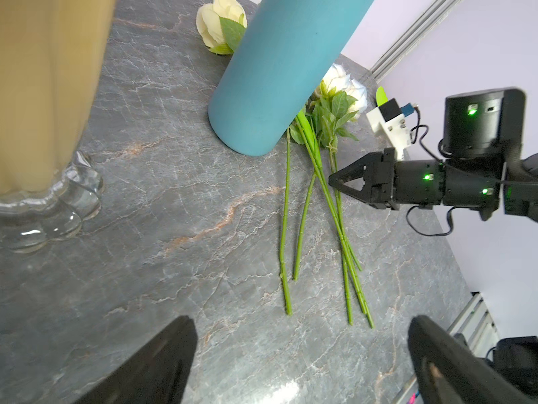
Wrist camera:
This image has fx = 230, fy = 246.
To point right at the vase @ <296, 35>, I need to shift 0.1 cm left and 11.7 cm up.
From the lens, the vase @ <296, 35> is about 19.5 cm away.
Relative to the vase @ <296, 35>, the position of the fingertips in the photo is lower.
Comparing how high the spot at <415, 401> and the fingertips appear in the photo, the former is lower.
